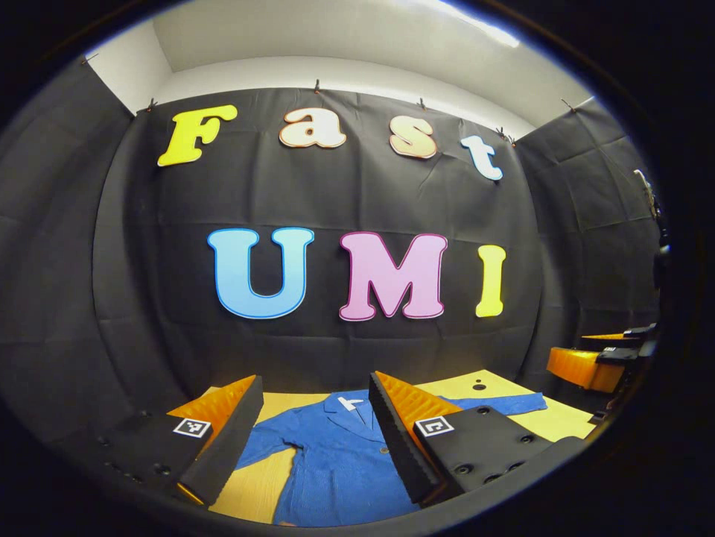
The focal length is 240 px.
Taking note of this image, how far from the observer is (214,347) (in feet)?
2.08

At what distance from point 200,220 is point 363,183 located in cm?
54.5

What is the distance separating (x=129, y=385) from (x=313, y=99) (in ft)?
4.67

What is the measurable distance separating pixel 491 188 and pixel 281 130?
0.84 metres

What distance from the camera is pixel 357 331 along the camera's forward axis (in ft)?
2.33

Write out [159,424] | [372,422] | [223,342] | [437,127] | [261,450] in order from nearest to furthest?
[159,424]
[261,450]
[372,422]
[223,342]
[437,127]

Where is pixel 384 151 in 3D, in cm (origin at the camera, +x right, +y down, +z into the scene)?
(11.3, -46.0, 74.2)

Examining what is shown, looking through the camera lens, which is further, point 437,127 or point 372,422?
point 437,127

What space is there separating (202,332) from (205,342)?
42mm

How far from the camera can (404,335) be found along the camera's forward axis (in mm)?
737

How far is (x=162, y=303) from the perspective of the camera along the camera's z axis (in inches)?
23.58

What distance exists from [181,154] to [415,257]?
3.085ft

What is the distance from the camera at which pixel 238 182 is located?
0.66 meters

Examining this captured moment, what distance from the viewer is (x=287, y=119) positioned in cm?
69.6

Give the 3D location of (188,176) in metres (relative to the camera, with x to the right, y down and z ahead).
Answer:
(-0.576, -0.384, 0.624)

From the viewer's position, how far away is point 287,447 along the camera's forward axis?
38.4 centimetres

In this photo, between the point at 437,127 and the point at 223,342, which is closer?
the point at 223,342

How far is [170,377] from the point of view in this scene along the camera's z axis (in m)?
0.60

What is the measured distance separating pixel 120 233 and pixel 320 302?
2.588 ft

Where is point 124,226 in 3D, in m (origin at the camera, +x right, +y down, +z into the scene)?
(-0.826, -0.190, 0.534)

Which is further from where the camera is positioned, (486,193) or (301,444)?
(486,193)

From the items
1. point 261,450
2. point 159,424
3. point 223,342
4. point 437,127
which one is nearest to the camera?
point 159,424

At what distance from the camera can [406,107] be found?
780 mm
